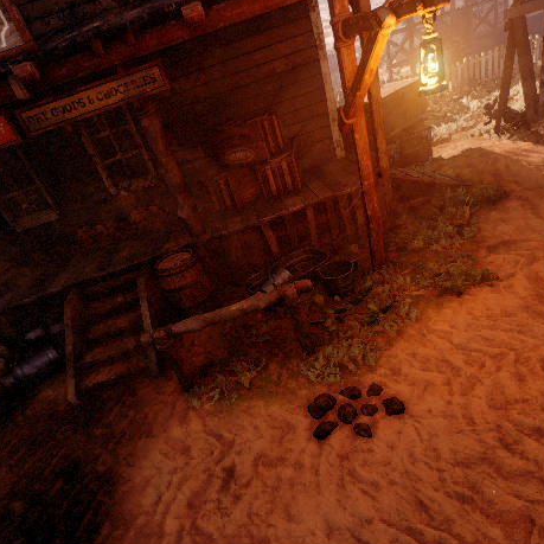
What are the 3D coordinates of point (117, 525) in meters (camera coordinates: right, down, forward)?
(-1.39, 2.29, 3.20)

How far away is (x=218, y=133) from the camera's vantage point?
21.7 feet

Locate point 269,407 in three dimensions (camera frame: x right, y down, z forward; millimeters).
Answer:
(-26, 1450, 3916)

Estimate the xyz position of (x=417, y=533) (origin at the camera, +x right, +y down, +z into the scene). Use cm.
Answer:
(103, 186, 250)

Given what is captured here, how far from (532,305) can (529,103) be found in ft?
21.5

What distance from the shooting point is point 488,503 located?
2.56m

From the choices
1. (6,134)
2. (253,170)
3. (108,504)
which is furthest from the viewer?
(253,170)

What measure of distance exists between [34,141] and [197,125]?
281 centimetres

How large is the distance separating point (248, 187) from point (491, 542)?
5852 millimetres

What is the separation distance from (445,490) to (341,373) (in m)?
1.55

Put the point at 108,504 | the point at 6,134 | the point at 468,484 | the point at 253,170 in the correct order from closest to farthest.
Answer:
the point at 468,484 → the point at 108,504 → the point at 6,134 → the point at 253,170

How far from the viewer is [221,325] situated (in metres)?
5.61

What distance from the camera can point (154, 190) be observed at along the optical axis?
751 centimetres

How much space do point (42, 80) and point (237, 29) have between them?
3.34 meters

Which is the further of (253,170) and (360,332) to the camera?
(253,170)

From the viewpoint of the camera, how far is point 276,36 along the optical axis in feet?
22.3

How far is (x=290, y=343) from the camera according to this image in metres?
4.75

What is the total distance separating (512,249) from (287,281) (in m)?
3.10

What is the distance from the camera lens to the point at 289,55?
6.96m

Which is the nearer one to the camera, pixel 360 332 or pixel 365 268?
pixel 360 332

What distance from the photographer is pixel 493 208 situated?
6256mm

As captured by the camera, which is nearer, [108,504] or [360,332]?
[108,504]

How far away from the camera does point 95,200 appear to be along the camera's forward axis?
7.42 meters
